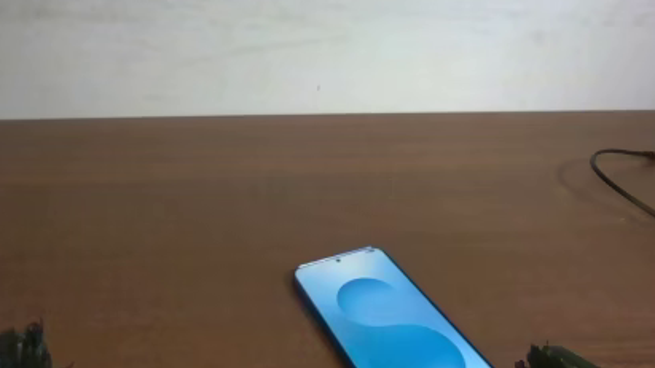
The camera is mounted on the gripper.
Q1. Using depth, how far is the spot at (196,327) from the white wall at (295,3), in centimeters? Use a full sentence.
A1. As the crow flies, the spot at (196,327) to the white wall at (295,3) is 38.0 cm.

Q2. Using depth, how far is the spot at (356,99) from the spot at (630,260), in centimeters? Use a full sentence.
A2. As the crow flies, the spot at (356,99) to the spot at (630,260) is 34.0 cm.

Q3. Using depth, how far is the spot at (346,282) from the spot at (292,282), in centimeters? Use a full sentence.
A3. As the crow flies, the spot at (346,282) to the spot at (292,282) is 3.9 cm.

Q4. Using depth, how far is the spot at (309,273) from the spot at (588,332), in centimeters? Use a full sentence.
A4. As the crow flies, the spot at (309,273) to the spot at (588,332) is 19.0 cm.

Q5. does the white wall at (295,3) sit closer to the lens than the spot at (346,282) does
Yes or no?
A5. No.

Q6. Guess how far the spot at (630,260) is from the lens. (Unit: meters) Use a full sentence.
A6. From the viewpoint of this photo, the spot at (630,260) is 0.425 m away.

